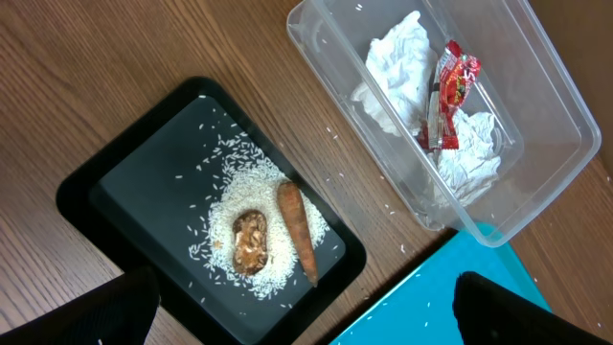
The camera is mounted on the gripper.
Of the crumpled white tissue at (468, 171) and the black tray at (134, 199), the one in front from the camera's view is the black tray.
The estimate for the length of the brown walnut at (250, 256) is 7.0 centimetres.
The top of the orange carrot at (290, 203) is 3.3 centimetres above the work surface.
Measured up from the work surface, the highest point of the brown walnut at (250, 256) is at 2.5 centimetres.
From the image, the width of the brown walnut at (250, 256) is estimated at 3.2 centimetres.
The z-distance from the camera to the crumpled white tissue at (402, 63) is 35.7 centimetres.
